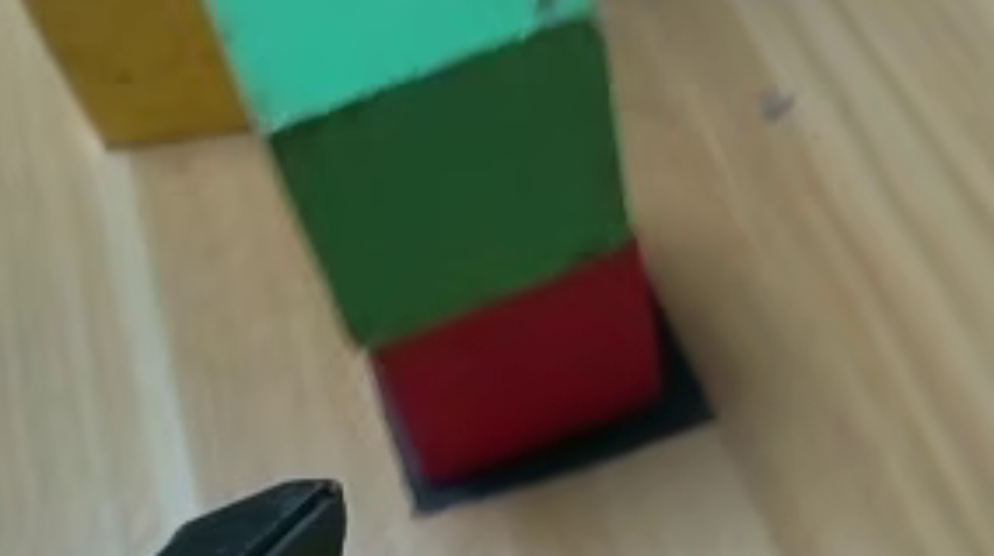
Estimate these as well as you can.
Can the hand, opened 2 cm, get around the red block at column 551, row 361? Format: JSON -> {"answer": false}
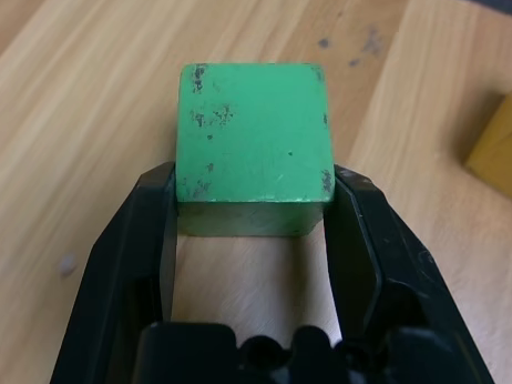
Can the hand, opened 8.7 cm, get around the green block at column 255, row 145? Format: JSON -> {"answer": true}
